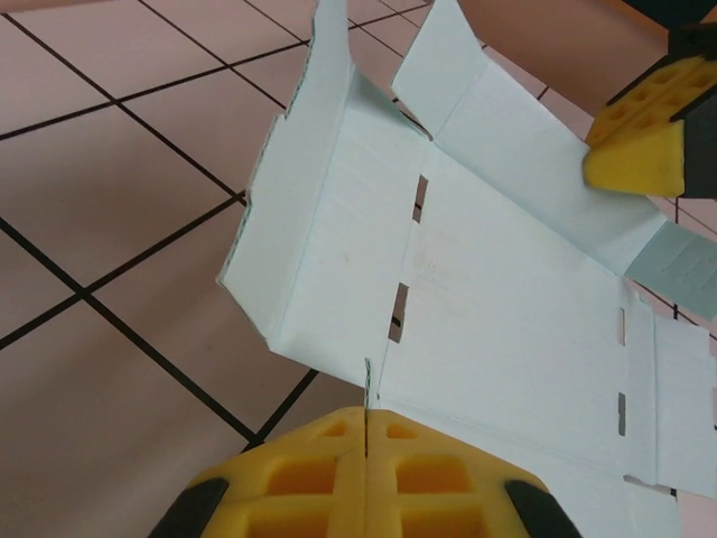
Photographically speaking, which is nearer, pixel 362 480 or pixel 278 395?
pixel 362 480

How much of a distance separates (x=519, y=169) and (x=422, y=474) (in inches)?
6.03

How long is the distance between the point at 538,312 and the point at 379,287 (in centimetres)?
8.8

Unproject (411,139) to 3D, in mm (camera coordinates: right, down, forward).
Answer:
(21, -49, 165)

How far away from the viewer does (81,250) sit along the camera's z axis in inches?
8.10

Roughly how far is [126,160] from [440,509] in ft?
0.832

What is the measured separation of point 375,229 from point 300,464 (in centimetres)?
8.7

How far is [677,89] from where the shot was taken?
0.189 meters

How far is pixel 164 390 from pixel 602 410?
195 millimetres

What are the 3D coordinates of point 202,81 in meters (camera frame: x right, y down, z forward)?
(-0.111, -0.137, 0.317)

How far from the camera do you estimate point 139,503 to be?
0.514ft

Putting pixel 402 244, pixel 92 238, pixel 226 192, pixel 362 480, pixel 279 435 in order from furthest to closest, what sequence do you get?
pixel 226 192 → pixel 92 238 → pixel 279 435 → pixel 402 244 → pixel 362 480

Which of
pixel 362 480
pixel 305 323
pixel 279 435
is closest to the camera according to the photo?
pixel 362 480

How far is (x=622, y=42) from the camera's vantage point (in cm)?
56.1

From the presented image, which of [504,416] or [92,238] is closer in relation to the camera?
[504,416]

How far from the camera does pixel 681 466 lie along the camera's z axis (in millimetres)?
232

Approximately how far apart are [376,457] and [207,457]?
12.7cm

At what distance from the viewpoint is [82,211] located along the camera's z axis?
218 mm

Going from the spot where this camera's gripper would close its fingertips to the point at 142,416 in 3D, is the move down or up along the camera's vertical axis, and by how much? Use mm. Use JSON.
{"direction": "down", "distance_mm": 23}

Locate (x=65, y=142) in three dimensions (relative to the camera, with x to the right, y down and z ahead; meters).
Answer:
(-0.158, -0.070, 0.239)

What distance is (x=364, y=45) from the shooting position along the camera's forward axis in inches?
17.78

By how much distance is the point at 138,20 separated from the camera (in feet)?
1.088

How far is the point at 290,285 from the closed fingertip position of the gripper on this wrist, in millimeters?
43

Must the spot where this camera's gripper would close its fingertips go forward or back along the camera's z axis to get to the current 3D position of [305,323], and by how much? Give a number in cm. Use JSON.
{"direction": "forward", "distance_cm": 2.7}

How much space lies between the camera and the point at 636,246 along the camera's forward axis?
22.8 cm

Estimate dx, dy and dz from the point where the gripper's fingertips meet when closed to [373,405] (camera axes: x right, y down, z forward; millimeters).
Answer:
(4, 5, 38)
